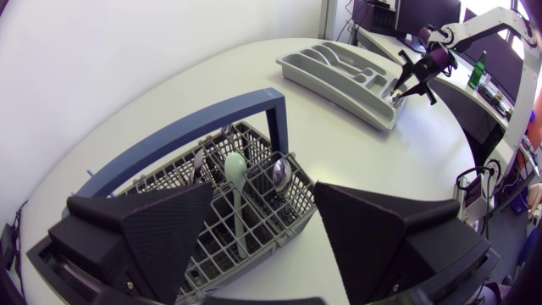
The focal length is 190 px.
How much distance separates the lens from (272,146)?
205 mm

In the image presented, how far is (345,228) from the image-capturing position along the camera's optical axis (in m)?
0.068

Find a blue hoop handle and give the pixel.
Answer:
(187,127)

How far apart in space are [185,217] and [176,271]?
25 millimetres

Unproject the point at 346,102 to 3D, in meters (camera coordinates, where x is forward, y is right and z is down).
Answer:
(0.409, 0.194, -0.084)

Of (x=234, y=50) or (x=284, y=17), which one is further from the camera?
(x=284, y=17)

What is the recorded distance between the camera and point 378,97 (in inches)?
16.51

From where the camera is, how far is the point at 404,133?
38.8 centimetres

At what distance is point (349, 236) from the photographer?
0.213 feet

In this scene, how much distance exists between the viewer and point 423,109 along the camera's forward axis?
0.450 m

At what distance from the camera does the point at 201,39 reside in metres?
0.624

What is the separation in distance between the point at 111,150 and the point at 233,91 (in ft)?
1.222

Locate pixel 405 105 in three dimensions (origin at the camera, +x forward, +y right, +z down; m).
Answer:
(0.461, 0.432, -0.100)

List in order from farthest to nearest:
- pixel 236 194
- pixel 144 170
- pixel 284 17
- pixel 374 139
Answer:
pixel 284 17
pixel 374 139
pixel 144 170
pixel 236 194

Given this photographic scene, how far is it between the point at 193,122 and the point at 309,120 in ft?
1.130

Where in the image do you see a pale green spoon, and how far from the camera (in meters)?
(235, 168), 0.186 meters

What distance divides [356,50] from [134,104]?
2.952 feet

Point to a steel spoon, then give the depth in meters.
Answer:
(279,173), 0.168 meters

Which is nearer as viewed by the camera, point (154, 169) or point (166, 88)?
point (154, 169)

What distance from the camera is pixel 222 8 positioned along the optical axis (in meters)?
0.601
